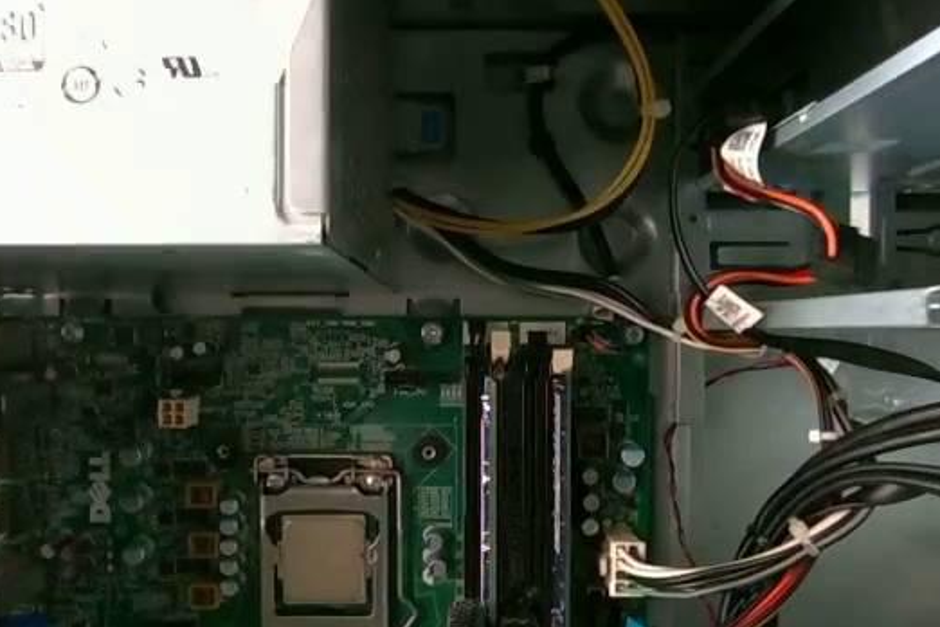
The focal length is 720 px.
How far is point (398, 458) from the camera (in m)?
0.26
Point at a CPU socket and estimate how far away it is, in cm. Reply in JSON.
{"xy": [325, 503], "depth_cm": 25.5}
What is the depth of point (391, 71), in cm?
25.1
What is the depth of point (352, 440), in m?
0.26
